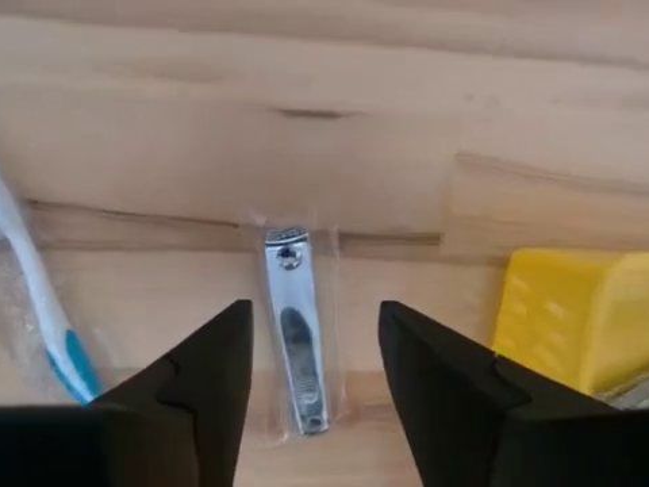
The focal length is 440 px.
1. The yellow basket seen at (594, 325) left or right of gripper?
Right.
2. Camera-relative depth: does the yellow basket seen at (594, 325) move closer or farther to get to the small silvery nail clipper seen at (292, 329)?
Farther.
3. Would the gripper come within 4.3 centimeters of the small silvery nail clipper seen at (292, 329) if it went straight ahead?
Yes.
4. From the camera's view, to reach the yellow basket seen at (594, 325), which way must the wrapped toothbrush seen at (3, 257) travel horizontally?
Right.
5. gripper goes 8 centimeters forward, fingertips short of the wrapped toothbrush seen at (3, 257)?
No.
